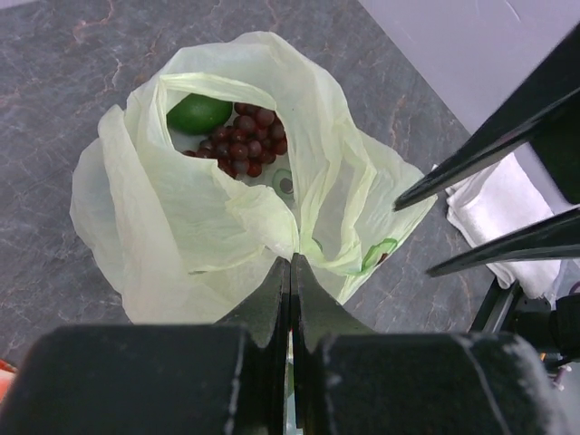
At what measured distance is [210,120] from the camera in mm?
408

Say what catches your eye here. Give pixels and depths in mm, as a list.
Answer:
- folded white towel (499, 200): 599 mm
- green round fruit (197, 112): 396 mm

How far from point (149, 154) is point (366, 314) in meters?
0.34

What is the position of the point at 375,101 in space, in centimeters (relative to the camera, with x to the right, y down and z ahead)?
(13.9, -20.3, 61.3)

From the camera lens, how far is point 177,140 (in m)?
0.43

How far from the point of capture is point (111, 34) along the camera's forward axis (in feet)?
1.44

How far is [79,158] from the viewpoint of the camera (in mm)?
375

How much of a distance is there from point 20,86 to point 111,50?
0.11 m

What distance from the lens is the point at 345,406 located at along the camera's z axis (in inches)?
1.18

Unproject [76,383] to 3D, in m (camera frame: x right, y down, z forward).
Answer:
(-0.019, 0.015, 0.031)

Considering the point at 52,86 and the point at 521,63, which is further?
the point at 521,63

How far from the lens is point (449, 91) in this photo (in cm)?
71.4

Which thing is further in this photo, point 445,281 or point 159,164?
point 445,281

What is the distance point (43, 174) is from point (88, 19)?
0.21m

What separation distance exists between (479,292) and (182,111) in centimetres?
52.0

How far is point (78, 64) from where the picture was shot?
410 mm

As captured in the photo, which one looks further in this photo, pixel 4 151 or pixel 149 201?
pixel 4 151

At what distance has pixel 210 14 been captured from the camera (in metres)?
0.52
